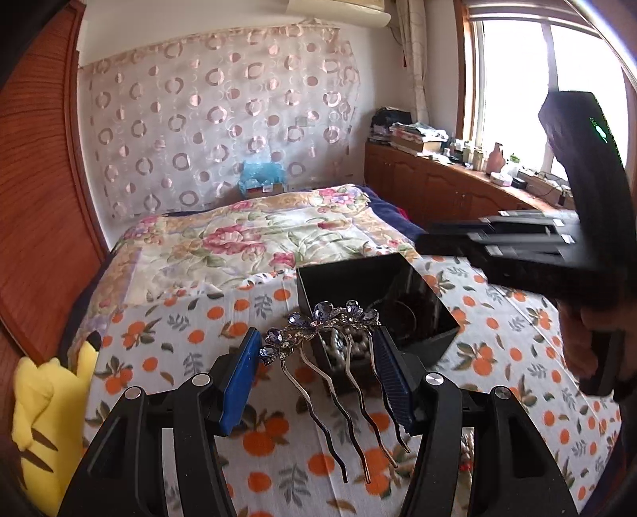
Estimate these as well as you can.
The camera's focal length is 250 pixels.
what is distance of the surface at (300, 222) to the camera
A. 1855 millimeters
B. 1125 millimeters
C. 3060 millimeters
B. 1125 millimeters

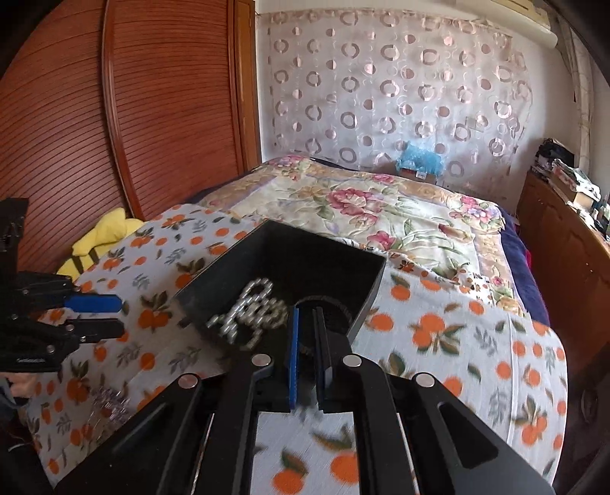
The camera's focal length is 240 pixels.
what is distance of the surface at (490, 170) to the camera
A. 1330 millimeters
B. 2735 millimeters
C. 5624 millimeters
A. 1330 millimeters

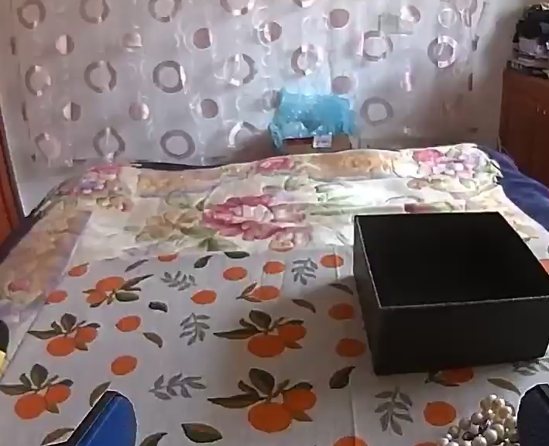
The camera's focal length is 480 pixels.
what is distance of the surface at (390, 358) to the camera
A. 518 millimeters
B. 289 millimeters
B. 289 millimeters

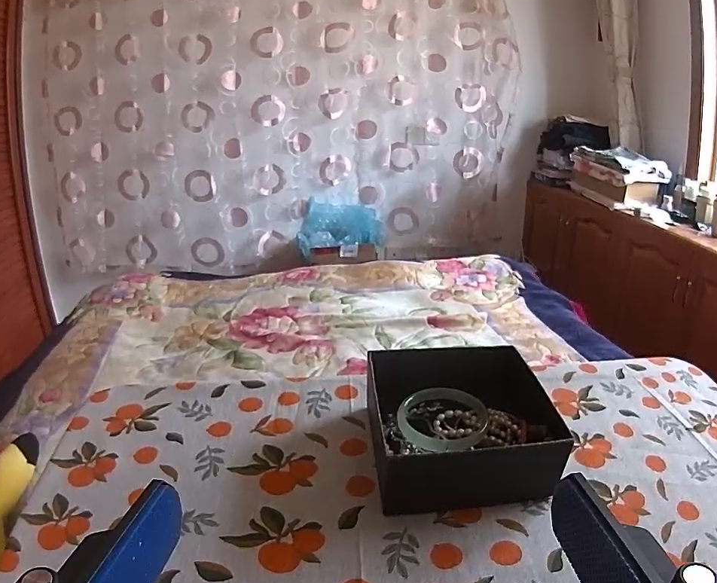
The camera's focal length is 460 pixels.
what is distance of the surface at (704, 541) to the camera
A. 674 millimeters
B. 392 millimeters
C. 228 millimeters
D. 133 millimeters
C. 228 millimeters

